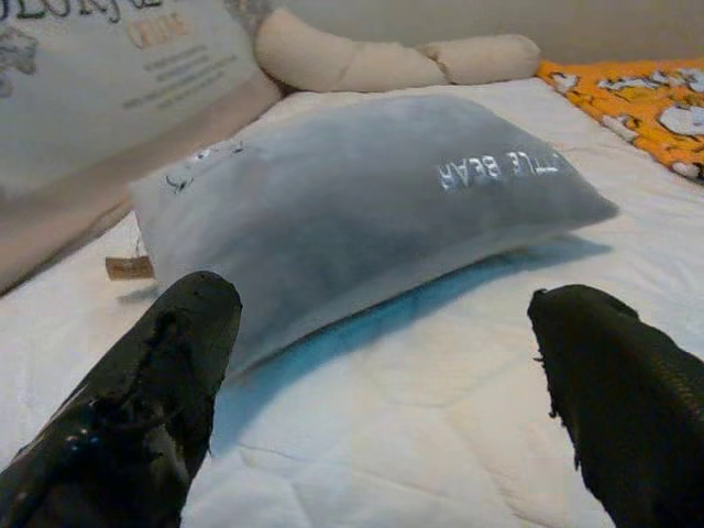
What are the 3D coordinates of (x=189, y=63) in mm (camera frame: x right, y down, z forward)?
(-296, -359, 809)

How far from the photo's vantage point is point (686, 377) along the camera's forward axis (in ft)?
0.209

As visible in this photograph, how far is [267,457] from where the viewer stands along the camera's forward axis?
0.996ft

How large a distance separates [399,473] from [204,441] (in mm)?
243

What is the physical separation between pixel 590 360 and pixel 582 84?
108.1 centimetres

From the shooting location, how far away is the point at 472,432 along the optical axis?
0.301m

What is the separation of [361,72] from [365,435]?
1.005 metres

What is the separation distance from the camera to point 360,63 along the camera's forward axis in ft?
3.673

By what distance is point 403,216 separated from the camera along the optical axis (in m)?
0.336

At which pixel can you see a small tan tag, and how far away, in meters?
(129,266), 0.411 meters

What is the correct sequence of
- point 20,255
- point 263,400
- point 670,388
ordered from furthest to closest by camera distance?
point 20,255, point 263,400, point 670,388

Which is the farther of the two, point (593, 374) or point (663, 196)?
point (663, 196)

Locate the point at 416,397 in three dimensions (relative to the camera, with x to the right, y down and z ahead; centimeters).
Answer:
(4.6, 9.9, 32.4)

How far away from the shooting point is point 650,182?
1.892 feet

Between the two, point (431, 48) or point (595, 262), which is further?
point (431, 48)

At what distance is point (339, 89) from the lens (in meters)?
1.134

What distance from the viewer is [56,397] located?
350 millimetres

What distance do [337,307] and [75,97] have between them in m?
0.503
